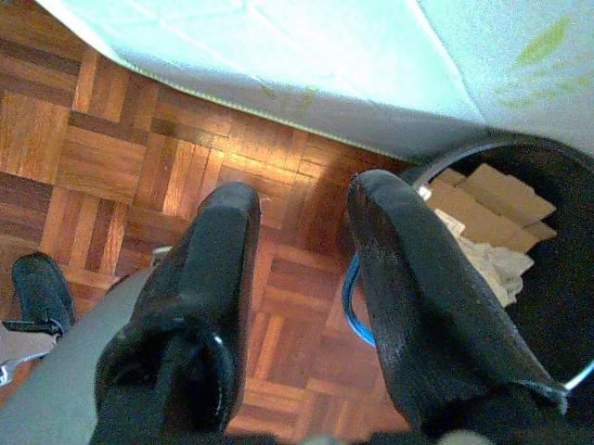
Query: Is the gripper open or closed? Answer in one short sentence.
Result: The gripper is open.
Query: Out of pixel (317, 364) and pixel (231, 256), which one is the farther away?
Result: pixel (317, 364)
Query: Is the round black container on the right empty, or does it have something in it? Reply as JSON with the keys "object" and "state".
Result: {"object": "round black container", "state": "has something in it"}
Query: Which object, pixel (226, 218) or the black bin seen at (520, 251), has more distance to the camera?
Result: The black bin seen at (520, 251) is further.
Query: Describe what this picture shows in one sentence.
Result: Two dark gripper fingers reach over a wooden parquet floor, with a black bin holding cardboard and crumpled paper on the right and a pale surface with a faint leaf pattern at the top.
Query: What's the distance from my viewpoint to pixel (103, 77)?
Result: Estimated at 625 mm.
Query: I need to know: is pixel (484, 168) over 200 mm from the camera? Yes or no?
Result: Yes
